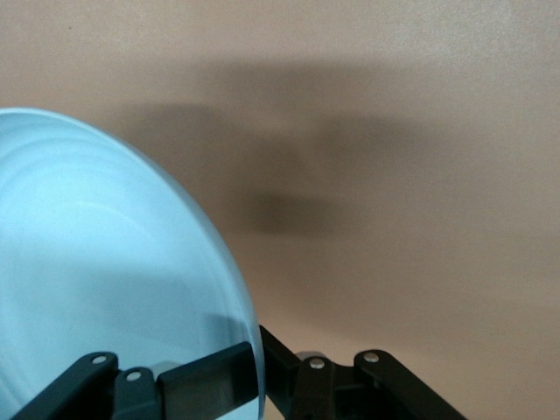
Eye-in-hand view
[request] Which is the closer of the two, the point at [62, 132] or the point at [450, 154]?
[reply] the point at [62, 132]
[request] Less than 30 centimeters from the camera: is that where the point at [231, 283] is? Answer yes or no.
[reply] yes
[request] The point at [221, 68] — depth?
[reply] 25.4 centimeters
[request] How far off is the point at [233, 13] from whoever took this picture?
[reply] 23.7 centimeters
